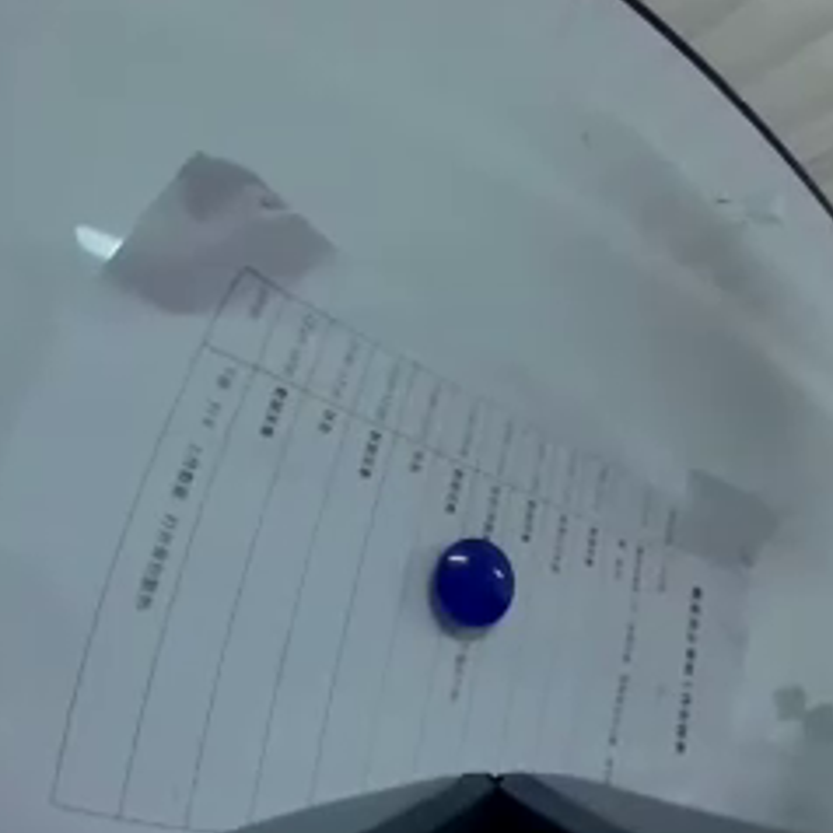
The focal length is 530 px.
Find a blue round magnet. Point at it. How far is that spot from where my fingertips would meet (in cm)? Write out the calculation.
Where the fingertips would meet: pixel (502, 740), depth ≈ 11.0 cm
Blue round magnet: pixel (474, 582), depth ≈ 15.8 cm
Forward = object depth − fingertip depth = 15.8 − 11.0 = 4.8 cm
Right of the fingertips ≈ -0.5 cm
Down from the fingertips ≈ -2.8 cm
Distance = √(forward² + right² + down²) = √(4.8² + (-0.5)² + (-2.8)²) = 5.6 cm
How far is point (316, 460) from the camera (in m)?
0.148
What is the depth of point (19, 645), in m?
0.099
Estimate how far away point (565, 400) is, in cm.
20.7
